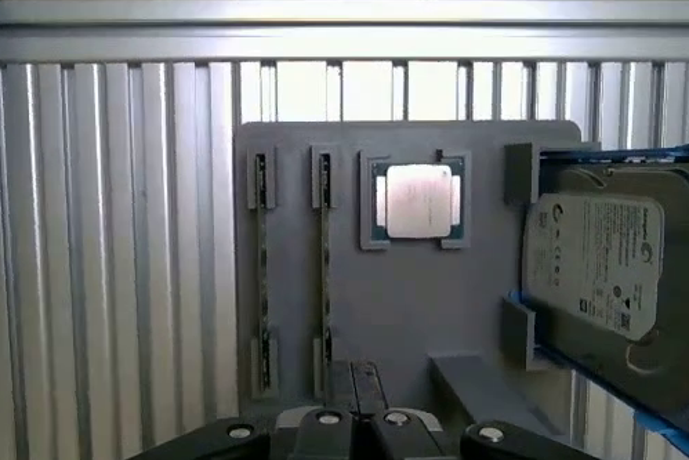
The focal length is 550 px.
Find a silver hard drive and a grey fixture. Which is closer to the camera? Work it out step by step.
Silver hard drive: pixel (617, 276), depth ≈ 23.4 cm
Grey fixture: pixel (416, 323), depth ≈ 33.3 cm
Comparison: 23.4 < 33.3
Closer to the camera: silver hard drive
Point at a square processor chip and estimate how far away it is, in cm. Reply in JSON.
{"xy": [416, 200], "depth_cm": 31.2}
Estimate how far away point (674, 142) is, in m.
0.336
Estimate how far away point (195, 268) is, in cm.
33.7
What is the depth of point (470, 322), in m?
0.334
